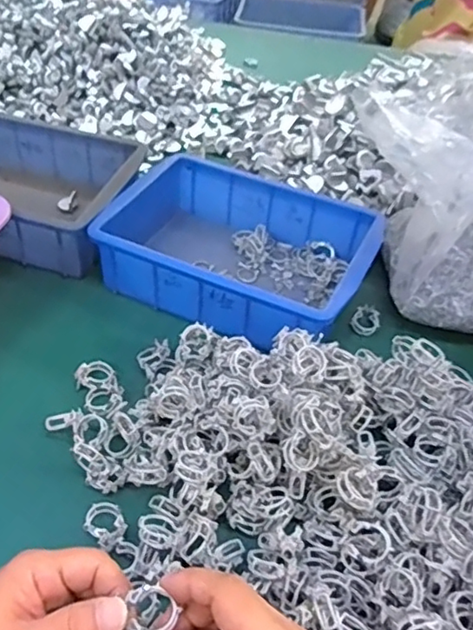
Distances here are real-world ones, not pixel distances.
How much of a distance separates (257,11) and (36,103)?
2068 millimetres

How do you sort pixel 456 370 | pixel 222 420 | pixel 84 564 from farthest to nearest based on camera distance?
pixel 456 370 → pixel 222 420 → pixel 84 564

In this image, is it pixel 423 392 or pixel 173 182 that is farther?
pixel 173 182

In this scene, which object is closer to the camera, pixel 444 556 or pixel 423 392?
pixel 444 556

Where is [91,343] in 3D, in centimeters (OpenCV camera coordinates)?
(-13.2, 2.6, 53.0)

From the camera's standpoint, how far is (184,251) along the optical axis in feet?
2.133

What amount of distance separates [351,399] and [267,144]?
43.4 cm

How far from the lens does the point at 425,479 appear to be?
416mm

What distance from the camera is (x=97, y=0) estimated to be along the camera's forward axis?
86.1 centimetres

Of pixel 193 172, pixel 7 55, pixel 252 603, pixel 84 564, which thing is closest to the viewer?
pixel 252 603

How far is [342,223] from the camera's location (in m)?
0.615

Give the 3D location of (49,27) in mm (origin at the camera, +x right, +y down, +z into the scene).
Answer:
(-259, -397, 820)

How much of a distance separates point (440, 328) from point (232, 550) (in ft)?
0.991

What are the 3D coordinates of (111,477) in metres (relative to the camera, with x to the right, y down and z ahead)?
(-0.091, 0.119, 0.420)

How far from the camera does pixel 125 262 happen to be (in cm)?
55.2

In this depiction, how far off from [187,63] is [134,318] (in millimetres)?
509

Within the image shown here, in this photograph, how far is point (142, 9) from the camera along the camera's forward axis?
2.901 ft

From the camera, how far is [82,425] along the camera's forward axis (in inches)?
17.61

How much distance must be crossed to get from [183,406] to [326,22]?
250.2 cm

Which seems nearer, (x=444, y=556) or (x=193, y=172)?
(x=444, y=556)

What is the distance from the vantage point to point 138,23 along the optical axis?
0.852m

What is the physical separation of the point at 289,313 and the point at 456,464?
17.2cm

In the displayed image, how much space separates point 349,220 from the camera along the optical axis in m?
0.610
